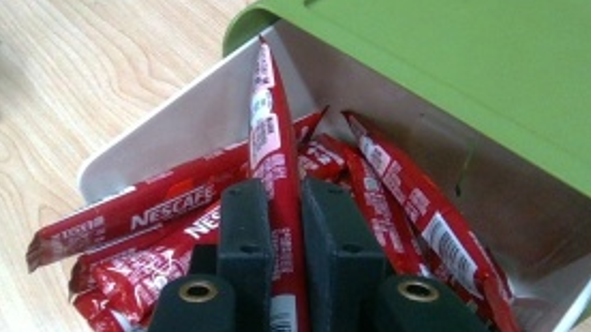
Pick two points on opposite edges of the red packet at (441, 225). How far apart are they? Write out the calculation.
True size ≈ 1.3 cm
Edge pixels: (424, 238), (458, 213)
Size in the image = sqrt((458 - 424)^2 + (238 - 213)^2) = 42 px
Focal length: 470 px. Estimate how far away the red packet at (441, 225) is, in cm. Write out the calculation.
Distance = focal length * true size / size in the image = 470 * 1.3 / 42 = 14.5 cm
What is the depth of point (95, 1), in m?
0.413
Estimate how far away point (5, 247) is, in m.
0.276
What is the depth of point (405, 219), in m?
0.168
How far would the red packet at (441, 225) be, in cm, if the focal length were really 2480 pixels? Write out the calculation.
Distance = focal length * true size / size in the image = 2480 * 1.3 / 42 = 76.8 cm
